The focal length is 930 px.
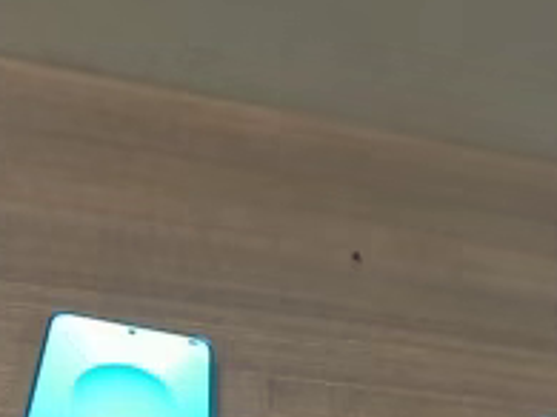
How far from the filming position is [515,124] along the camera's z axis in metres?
0.667

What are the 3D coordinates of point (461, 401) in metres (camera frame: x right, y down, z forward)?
(0.078, 0.084, 0.415)

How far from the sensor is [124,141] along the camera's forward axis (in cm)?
54.0

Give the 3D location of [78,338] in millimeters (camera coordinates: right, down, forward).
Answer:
(-81, 52, 367)

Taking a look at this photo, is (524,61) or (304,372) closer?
(304,372)

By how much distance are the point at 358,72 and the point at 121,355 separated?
32.9 cm

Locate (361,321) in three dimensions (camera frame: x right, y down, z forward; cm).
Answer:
(3.8, 5.3, 44.6)

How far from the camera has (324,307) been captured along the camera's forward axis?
1.468 ft

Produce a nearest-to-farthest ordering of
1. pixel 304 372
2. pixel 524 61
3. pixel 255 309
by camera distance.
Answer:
pixel 304 372
pixel 255 309
pixel 524 61

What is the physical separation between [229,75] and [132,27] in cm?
7.3

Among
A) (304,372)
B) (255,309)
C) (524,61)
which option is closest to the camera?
(304,372)

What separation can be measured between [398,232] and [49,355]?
24.0 centimetres

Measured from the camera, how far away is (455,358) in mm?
442

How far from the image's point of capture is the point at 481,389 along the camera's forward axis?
16.73 inches

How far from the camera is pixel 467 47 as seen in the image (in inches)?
24.91

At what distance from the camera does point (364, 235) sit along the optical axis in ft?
1.701

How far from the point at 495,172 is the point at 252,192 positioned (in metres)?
0.195

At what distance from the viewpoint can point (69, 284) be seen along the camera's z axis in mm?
410

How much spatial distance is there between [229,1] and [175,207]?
0.173 m

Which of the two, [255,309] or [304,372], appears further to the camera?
[255,309]

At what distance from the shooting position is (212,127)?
589 mm

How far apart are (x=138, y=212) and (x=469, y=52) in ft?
0.907
